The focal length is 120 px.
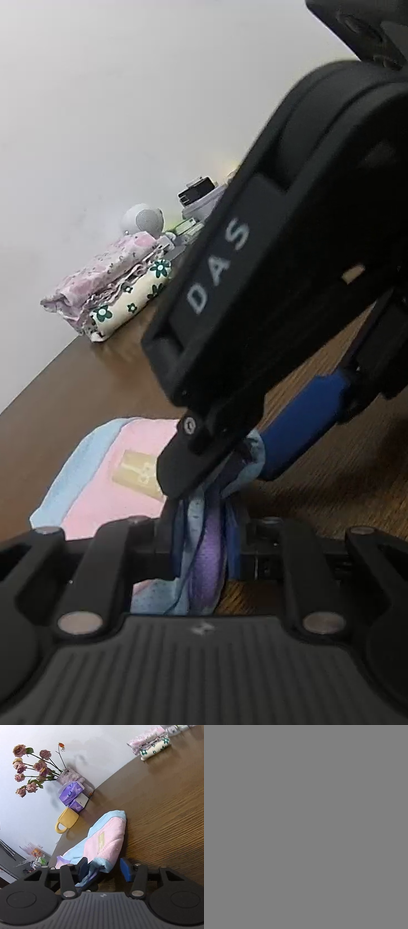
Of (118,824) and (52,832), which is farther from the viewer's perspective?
(52,832)

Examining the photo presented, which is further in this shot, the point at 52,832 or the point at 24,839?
the point at 24,839

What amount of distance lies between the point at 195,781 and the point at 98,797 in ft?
1.498

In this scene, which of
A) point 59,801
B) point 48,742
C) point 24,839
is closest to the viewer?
point 48,742

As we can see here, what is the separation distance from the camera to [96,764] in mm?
675

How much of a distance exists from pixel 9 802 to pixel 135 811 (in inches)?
58.08

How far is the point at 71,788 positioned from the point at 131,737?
1.504ft

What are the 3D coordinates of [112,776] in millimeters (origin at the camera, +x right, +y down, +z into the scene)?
(59, -290, 631)

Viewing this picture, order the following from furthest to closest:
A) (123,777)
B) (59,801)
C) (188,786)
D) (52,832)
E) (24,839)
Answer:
(24,839)
(52,832)
(59,801)
(123,777)
(188,786)

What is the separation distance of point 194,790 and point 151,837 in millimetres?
116

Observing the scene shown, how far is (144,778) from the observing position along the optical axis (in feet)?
1.034

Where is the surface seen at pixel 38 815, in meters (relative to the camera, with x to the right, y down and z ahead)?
(-0.680, -0.126, 1.118)

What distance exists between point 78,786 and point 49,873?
1.892ft

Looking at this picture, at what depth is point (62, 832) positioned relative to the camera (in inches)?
23.67

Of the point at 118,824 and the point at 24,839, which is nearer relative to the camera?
the point at 118,824

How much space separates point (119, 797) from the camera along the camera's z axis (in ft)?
1.189

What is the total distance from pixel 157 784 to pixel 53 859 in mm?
521

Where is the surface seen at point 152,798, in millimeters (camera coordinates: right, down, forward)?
(108, -63, 230)

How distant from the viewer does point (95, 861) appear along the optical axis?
14.5 cm

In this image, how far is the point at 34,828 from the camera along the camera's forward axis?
1.305 metres

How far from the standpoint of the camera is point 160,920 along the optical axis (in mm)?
33

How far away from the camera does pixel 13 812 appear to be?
117.2 cm

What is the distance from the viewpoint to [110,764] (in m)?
0.658
